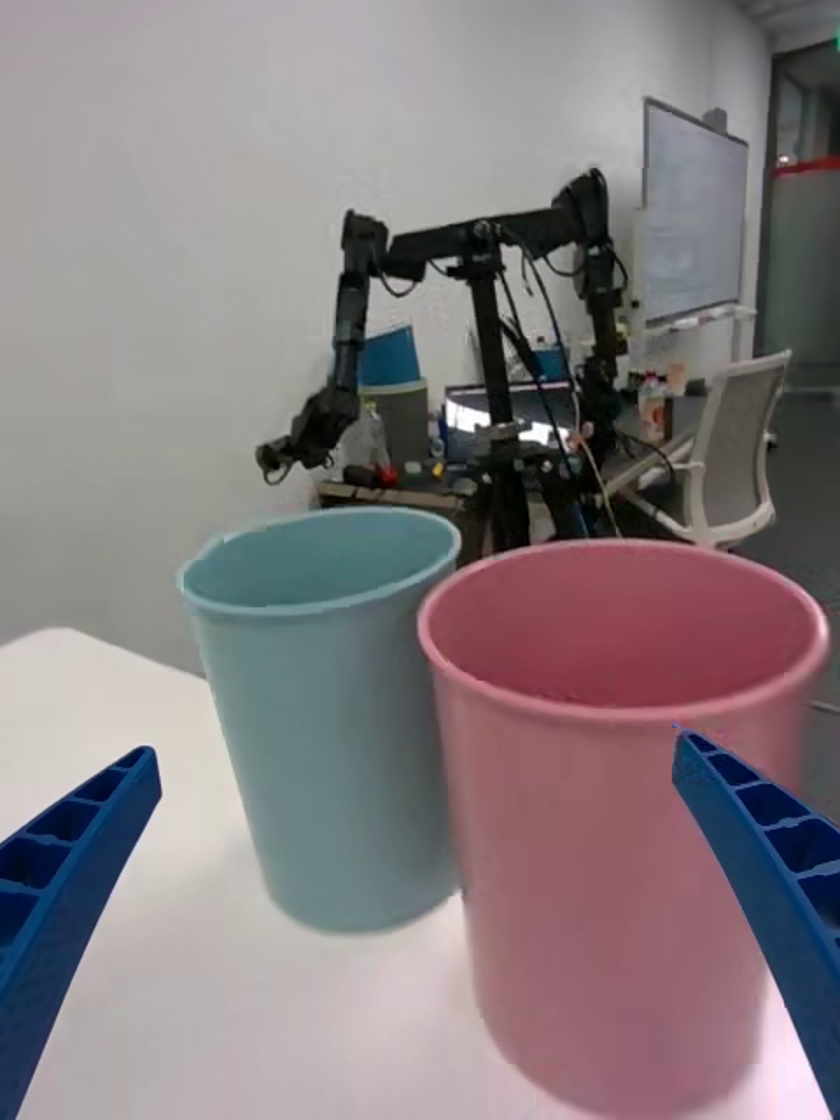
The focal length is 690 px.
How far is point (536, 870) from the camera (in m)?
0.266
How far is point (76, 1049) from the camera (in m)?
0.365
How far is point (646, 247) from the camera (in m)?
3.002
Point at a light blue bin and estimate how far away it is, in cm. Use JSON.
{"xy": [315, 671], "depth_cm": 34.2}
